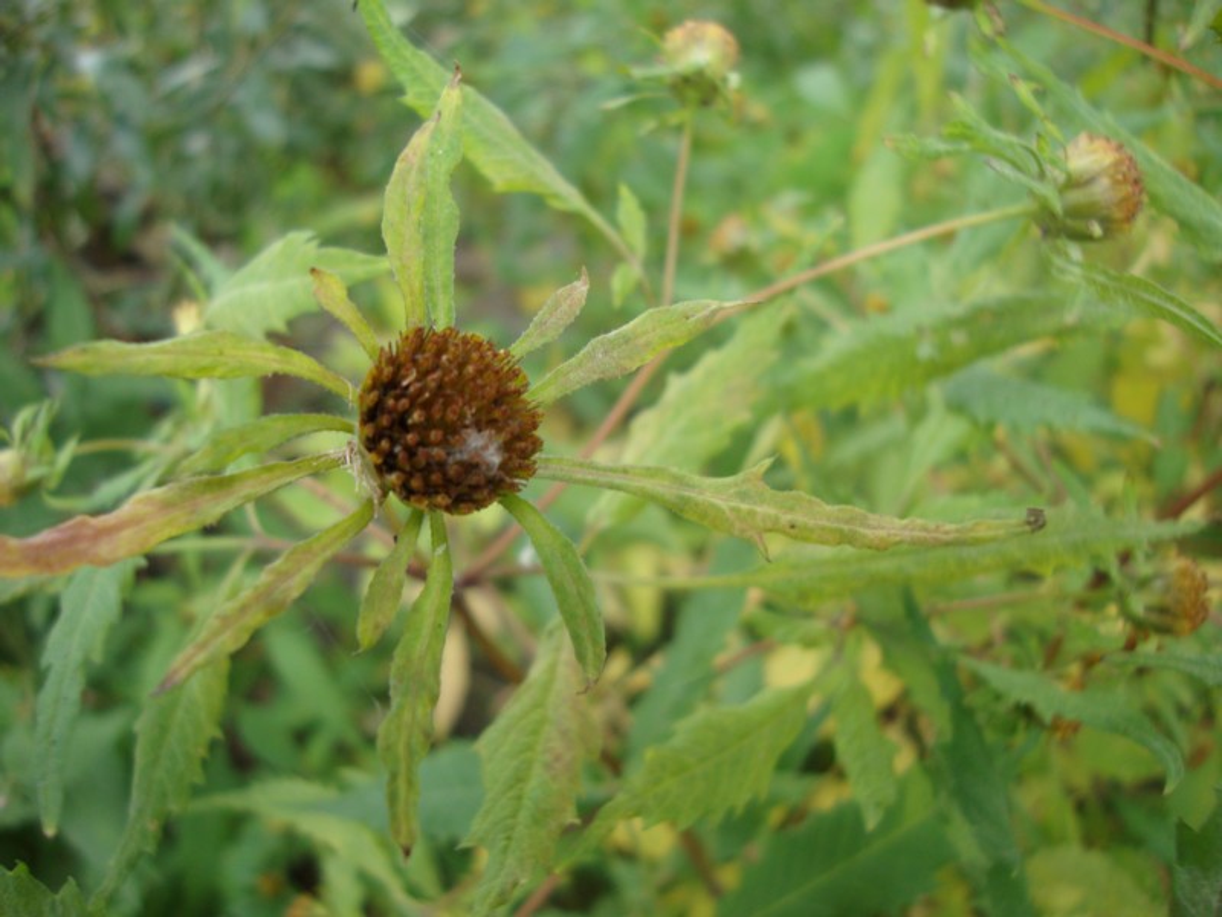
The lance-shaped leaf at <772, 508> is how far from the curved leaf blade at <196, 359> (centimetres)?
~5.2 cm

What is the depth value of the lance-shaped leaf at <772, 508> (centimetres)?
~13.0 cm

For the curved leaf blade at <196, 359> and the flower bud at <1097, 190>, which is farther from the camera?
The flower bud

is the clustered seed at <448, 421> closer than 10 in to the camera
Yes

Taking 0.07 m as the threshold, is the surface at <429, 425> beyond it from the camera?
Yes

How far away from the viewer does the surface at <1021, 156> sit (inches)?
~5.9 in

